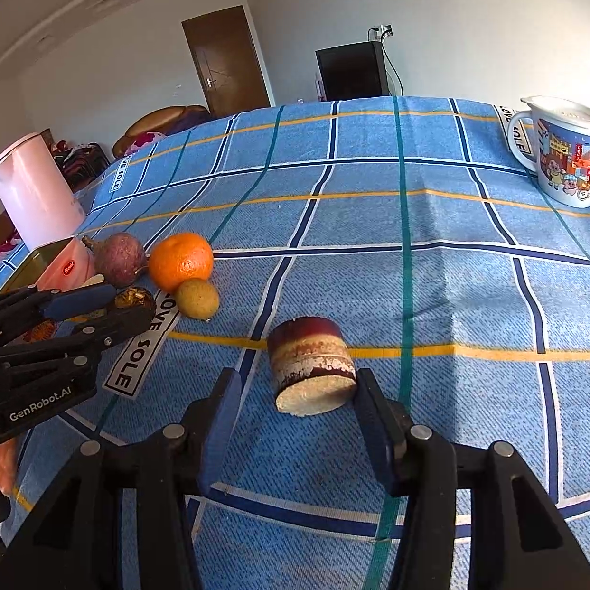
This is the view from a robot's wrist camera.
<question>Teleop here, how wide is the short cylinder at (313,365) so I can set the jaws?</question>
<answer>32 millimeters</answer>
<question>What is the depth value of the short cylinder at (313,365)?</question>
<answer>103 millimeters</answer>
